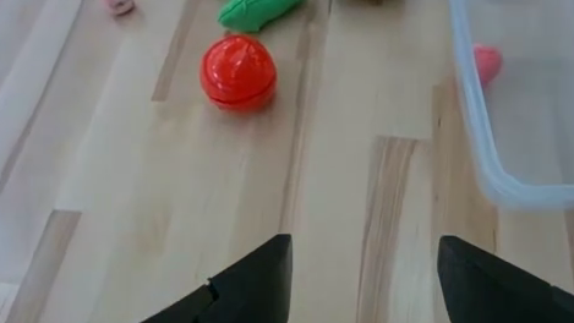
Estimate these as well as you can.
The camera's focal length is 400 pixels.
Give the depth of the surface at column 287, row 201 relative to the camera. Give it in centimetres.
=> The surface at column 287, row 201 sits about 28.3 centimetres away.
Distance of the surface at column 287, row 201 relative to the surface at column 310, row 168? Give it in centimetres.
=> About 3.1 centimetres, straight-line.
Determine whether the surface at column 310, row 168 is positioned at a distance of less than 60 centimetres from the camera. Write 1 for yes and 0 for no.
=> 1
